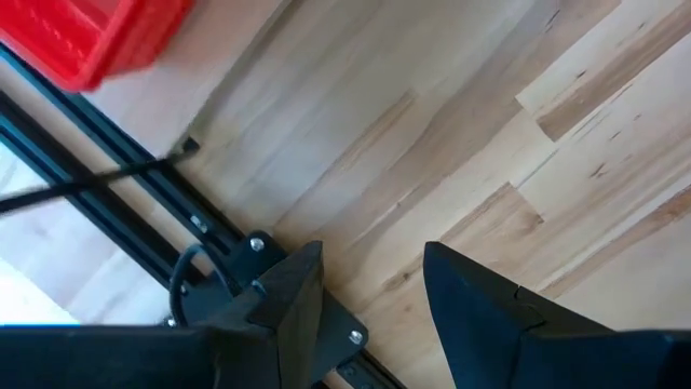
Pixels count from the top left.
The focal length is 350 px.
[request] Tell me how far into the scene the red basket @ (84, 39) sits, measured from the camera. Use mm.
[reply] 185
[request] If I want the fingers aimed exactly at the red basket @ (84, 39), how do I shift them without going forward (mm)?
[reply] left: 152 and up: 72
